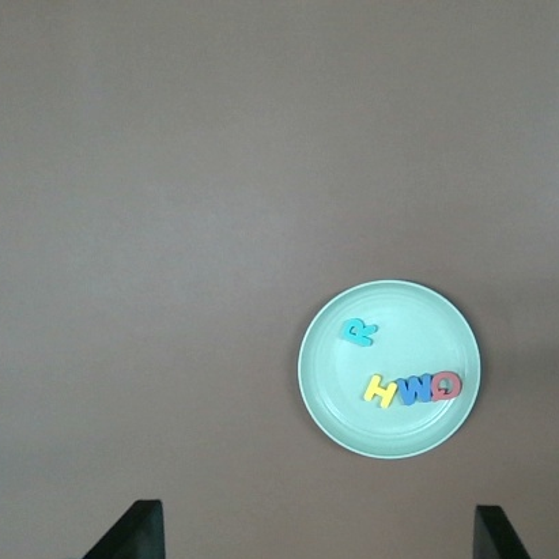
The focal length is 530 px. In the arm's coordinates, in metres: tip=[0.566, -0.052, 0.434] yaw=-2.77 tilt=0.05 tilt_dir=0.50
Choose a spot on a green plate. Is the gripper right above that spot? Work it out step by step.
Green plate: at (423, 336)
Where the gripper would land: (365, 350)
Error right in the picture ≈ 0.066 m
Error up in the picture ≈ 0.014 m
Picture right, in the arm's axes = (cos(yaw), sin(yaw)) = (cos(-2.77), sin(-2.77)) = (-0.932, -0.363)
Picture up, in the arm's axes = (-sin(yaw), cos(yaw)) = (0.363, -0.932)
Move = error right × picture right + error up × picture up = 0.066 × (-0.932, -0.363) + 0.014 × (0.363, -0.932) = (-0.056, -0.037) m
Target = tip + move = (0.566, -0.052) + (-0.056, -0.037) = (0.510, -0.089) m
Length of the move = √((-0.056)² + (-0.037)²) = 0.067 m
Lined up (within 0.02 m)? 0.067 ≥ 0.02, so no
